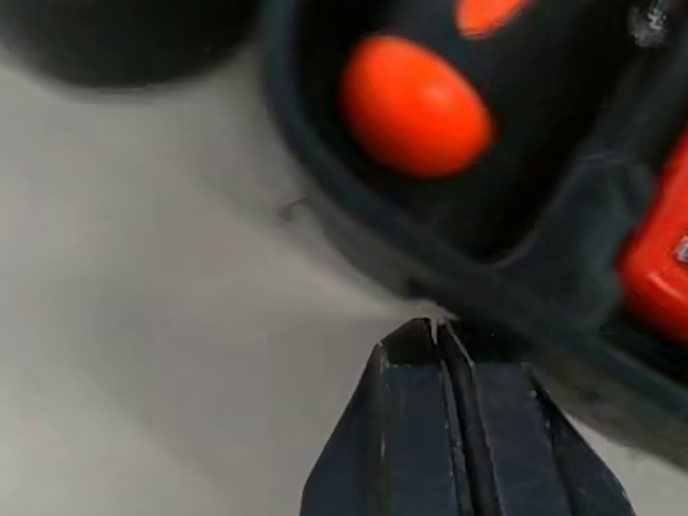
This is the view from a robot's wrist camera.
Question: Please tell me the depth of the point at (61, 105) as seen from the camera. [mm] Reply in plain English.
Answer: I'd say 113 millimeters.

Question: Please tell me the depth of the point at (168, 241) as seen from the camera. [mm] Reply in plain English.
Answer: I'd say 107 millimeters.

Question: Please tell me the depth of the point at (579, 345) as seen from the camera. [mm] Reply in plain English.
Answer: I'd say 80 millimeters.

Question: Please tell me the depth of the point at (137, 87) as seen from the camera. [mm] Reply in plain English.
Answer: I'd say 112 millimeters.

